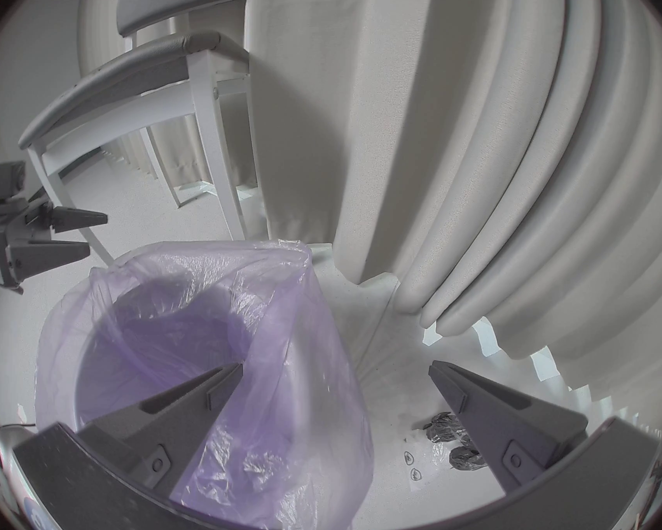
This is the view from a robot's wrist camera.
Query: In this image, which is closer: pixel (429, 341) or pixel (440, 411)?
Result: pixel (440, 411)
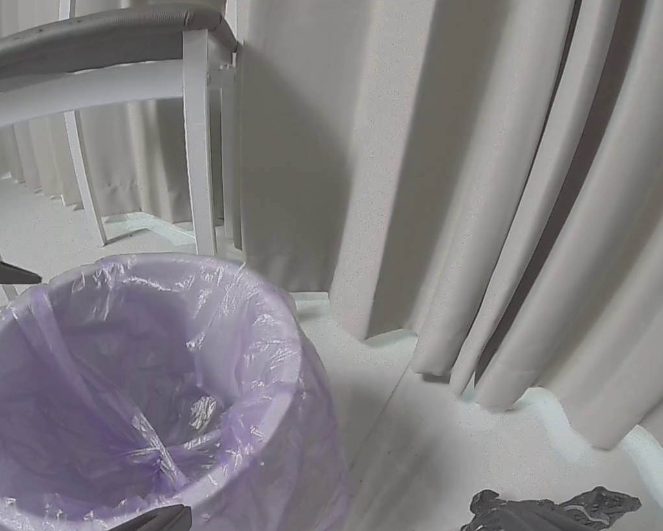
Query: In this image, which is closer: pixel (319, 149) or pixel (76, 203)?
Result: pixel (319, 149)
